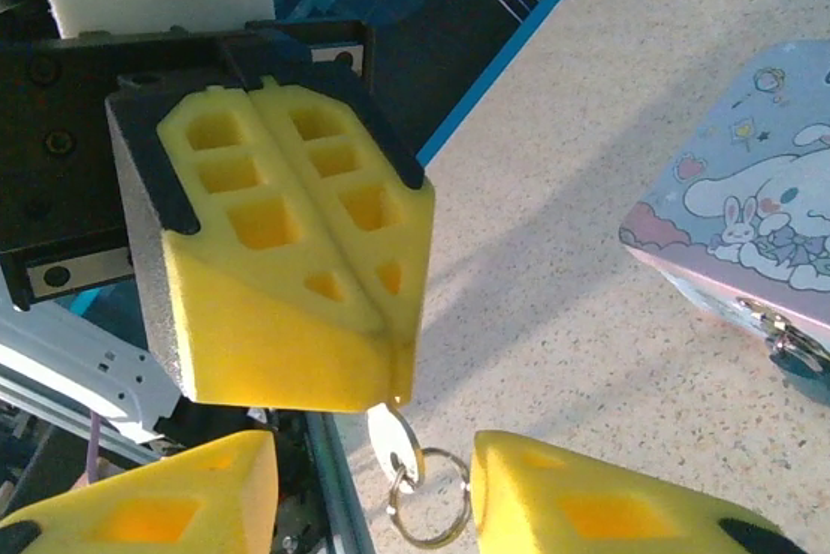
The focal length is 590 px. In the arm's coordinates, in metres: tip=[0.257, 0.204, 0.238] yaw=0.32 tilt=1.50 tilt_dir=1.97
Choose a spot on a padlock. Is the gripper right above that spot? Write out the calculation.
Padlock: pixel (806, 367)
Going straight down, the gripper lands at: (372, 458)
Error right in the picture ≈ 0.055 m
Error up in the picture ≈ 0.116 m
Picture right, in the arm's axes = (cos(yaw), sin(yaw)) = (cos(0.32), sin(0.32)) = (0.949, 0.315)
Picture up, in the arm's axes = (-sin(yaw), cos(yaw)) = (-0.315, 0.949)
Move = error right × picture right + error up × picture up = 0.055 × (0.949, 0.315) + 0.116 × (-0.315, 0.949) = (0.016, 0.127) m
New position = tip + move = (0.257, 0.204) + (0.016, 0.127) = (0.273, 0.331) m
Length of the move = √(0.016² + 0.127²) = 0.128 m
Lined up (within 0.02 m)? 0.128 ≥ 0.02, so no
